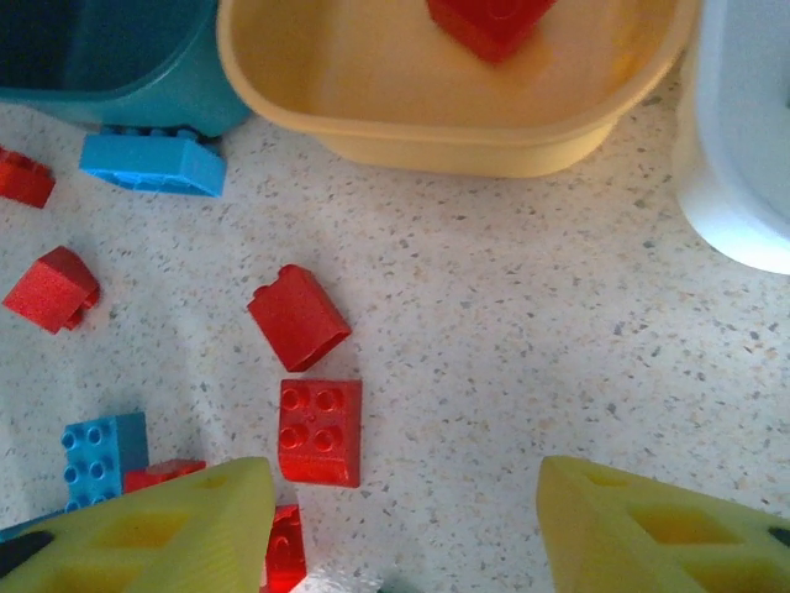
Distance from the fingertips to the square red brick at (322, 430): 11 centimetres.
The distance from the fingertips to the sloped red brick at (299, 316) is 13 centimetres.
